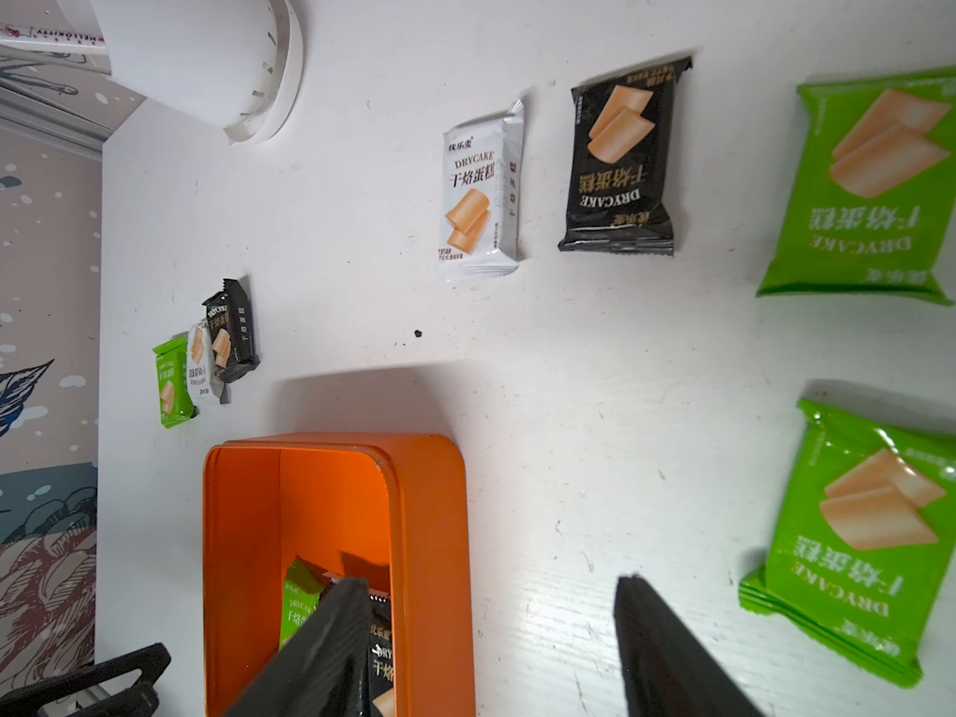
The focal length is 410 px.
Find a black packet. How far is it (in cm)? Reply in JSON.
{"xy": [618, 218], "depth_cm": 18.4}
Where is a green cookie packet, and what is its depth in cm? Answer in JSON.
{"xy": [300, 585], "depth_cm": 28.3}
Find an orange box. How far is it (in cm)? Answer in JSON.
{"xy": [349, 500], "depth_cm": 29.0}
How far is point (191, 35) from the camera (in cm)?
27.8
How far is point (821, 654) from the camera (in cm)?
15.5
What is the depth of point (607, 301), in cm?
20.1
